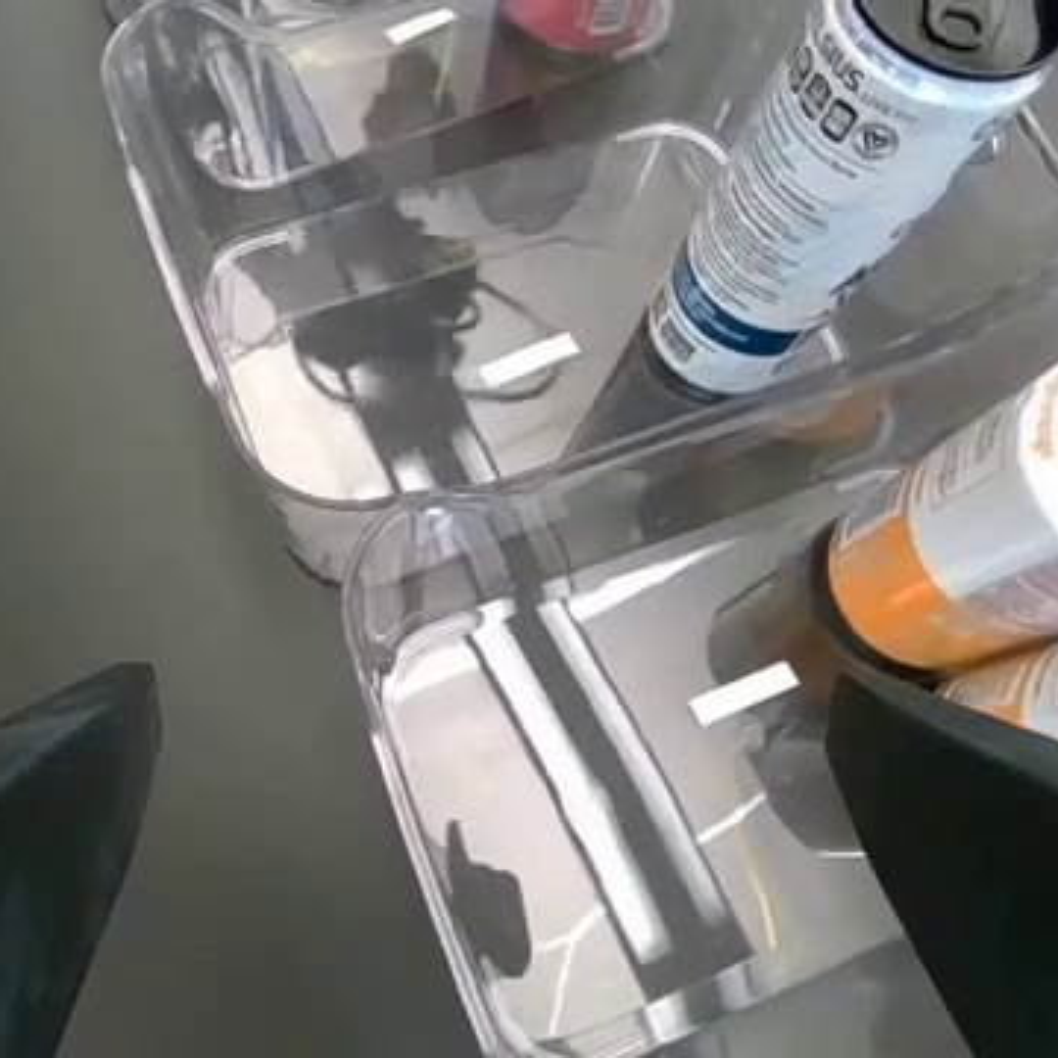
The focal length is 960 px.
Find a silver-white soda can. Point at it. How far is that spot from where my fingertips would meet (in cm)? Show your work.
Where the fingertips would meet: pixel (503, 697), depth ≈ 10.9 cm
Silver-white soda can: pixel (906, 77), depth ≈ 22.0 cm
Forward = object depth − fingertip depth = 22.0 − 10.9 = 11.1 cm
Right of the fingertips ≈ 10.5 cm
Down from the fingertips ≈ -12.5 cm
Distance = √(forward² + right² + down²) = √(11.1² + 10.5² + (-12.5)²) = 19.7 cm
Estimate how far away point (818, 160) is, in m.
0.249
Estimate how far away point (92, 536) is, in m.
0.334
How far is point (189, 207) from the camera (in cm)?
36.3
